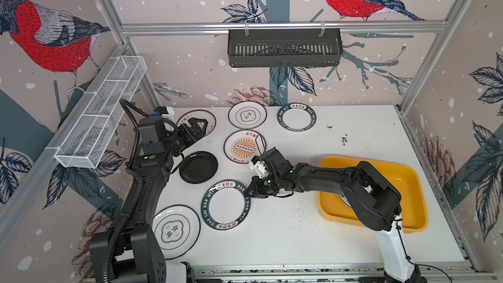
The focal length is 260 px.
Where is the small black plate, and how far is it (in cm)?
(197, 168), 100.3 cm
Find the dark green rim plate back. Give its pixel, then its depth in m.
(296, 117), 1.189 m
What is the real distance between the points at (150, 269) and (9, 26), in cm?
61.4
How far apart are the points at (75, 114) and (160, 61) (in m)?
0.446
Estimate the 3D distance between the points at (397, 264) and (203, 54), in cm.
96.7
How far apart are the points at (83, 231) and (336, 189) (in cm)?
76.0
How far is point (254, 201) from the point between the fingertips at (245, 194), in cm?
4.6
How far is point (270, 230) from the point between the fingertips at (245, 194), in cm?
15.0
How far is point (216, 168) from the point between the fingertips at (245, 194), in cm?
16.5
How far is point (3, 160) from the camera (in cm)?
55.3
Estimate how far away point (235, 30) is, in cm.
93.4
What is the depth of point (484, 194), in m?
0.793
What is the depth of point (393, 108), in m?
1.229
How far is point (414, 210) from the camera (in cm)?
88.9
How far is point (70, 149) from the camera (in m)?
0.678
